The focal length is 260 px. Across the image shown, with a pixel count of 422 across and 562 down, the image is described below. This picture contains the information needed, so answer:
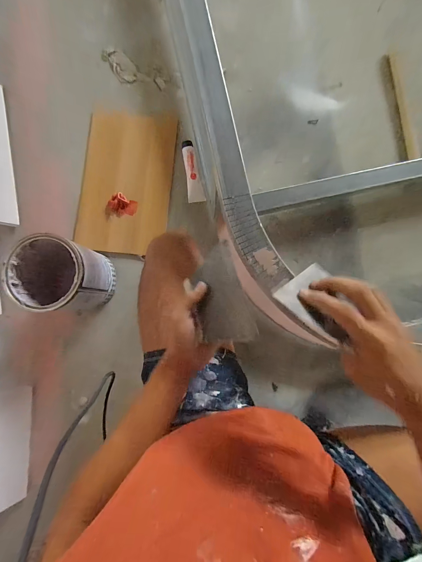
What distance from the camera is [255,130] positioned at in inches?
31.43

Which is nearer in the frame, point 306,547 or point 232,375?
point 306,547

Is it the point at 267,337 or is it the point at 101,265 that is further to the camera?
the point at 267,337

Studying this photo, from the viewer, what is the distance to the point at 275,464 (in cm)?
36.5

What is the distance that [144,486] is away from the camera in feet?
0.88

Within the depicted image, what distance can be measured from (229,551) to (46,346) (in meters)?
0.67

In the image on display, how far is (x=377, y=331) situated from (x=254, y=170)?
673 millimetres

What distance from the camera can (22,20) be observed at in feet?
2.73

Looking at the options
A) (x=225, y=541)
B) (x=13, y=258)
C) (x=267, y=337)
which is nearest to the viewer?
(x=225, y=541)

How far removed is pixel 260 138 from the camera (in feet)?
2.63

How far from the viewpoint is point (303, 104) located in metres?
0.79

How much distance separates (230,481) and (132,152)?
801 millimetres

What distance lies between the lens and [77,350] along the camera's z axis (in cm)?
71.9

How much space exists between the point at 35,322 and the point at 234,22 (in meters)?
1.05

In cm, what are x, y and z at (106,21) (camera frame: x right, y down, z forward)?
(-33.2, -82.3, 83.1)

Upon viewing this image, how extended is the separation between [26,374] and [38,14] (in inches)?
43.70

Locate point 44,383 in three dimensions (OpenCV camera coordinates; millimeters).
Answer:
(-451, 278, 712)

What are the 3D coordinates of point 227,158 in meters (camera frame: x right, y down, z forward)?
(0.028, -0.207, 0.443)

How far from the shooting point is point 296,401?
0.74m

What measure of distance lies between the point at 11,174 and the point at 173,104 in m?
0.52

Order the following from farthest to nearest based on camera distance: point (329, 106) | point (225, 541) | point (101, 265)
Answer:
point (329, 106) → point (101, 265) → point (225, 541)

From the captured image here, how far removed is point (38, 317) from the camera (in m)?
0.71

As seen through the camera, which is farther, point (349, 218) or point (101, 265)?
point (349, 218)
